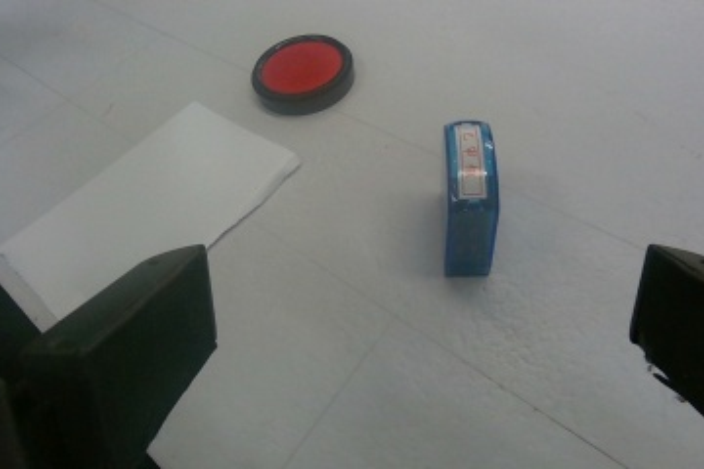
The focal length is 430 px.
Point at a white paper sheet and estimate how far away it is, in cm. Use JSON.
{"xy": [155, 208], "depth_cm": 24.9}
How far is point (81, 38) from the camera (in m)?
0.360
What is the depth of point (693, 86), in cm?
24.8
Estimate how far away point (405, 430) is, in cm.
17.0
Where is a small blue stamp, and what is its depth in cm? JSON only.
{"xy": [470, 196], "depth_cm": 15.9}
